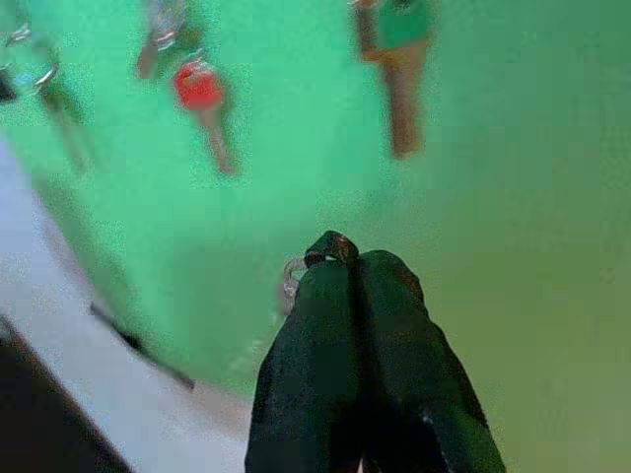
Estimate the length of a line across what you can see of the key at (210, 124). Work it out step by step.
Physical size ~ 4.2 cm
Edge pixels: (190, 62), (227, 174)
Size in the image = sqrt((227 - 190)**2 + (174 - 62)**2) = 118 px
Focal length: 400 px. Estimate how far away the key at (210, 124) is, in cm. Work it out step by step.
Depth = focal length * physical size / size in the image = 400 * 4.2 / 118 = 14.2 cm
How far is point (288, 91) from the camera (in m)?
0.13
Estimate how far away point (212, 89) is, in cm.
13.9
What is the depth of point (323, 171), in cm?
13.8
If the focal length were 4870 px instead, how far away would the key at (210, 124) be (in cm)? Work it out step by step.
Depth = focal length * physical size / size in the image = 4870 * 4.2 / 118 = 173.3 cm
